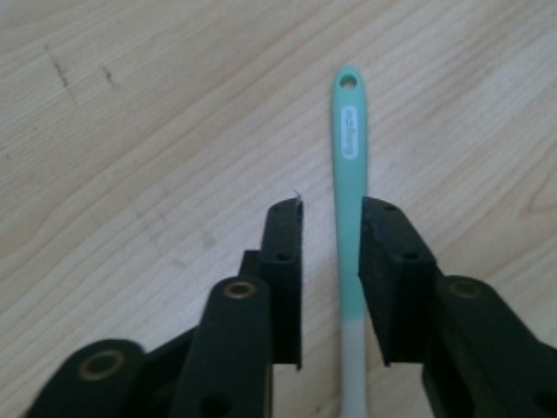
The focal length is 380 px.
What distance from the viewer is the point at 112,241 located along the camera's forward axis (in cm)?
17.4

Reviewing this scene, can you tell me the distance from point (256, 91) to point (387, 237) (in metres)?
0.119

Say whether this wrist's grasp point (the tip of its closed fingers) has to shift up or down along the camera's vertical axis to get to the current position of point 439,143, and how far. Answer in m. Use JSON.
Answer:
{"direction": "up", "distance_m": 0.036}

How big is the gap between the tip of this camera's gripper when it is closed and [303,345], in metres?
0.061

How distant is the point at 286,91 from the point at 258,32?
0.117 ft

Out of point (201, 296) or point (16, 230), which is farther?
point (16, 230)

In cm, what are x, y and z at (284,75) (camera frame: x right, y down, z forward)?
(0.3, -6.3, 17.8)

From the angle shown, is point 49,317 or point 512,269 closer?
point 512,269

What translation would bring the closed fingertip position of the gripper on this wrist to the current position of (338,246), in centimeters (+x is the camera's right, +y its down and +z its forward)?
(1.1, 0.8, 4.3)

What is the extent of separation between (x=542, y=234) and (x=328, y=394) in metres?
0.107

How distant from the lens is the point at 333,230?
6.28 inches

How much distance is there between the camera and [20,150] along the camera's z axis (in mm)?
192

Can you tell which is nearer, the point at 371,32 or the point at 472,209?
the point at 472,209

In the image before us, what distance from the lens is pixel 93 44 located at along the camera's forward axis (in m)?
0.199

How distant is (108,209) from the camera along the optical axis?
177mm

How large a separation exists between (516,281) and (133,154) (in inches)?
6.90

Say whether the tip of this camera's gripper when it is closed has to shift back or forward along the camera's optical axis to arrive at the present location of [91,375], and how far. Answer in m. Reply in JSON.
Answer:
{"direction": "back", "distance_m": 0.055}

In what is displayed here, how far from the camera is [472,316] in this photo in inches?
2.49

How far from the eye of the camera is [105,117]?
18.8cm

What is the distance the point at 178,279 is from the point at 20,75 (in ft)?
0.461

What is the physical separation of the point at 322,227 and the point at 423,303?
3.39 inches

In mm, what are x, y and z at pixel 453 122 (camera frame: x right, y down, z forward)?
(76, -38, 162)

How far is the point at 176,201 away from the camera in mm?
173

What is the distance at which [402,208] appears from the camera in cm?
15.7

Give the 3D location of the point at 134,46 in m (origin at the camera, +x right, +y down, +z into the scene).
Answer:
(-0.073, -0.083, 0.194)
